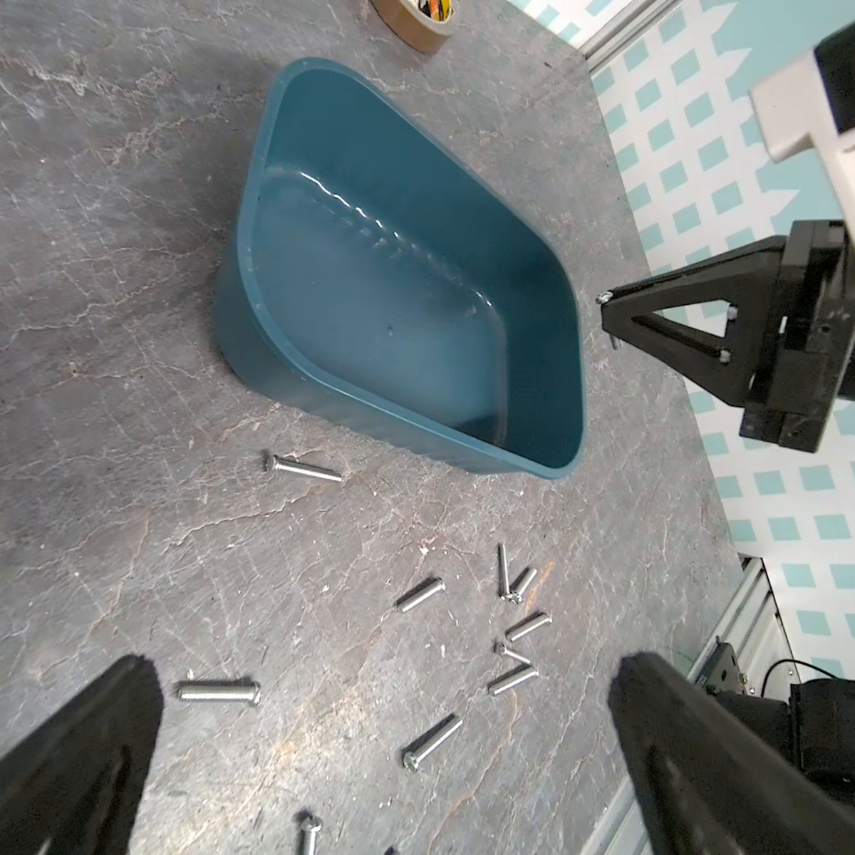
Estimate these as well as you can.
to reach the screw at (438,734) the gripper should move how much each direction in its frame
Measure in meters.

Right: 0.032 metres, then down: 0.174 metres, then forward: 0.095 metres.

Euclidean distance, fingertips → the dark teal storage box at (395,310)? Measure in meters.

0.246 metres.

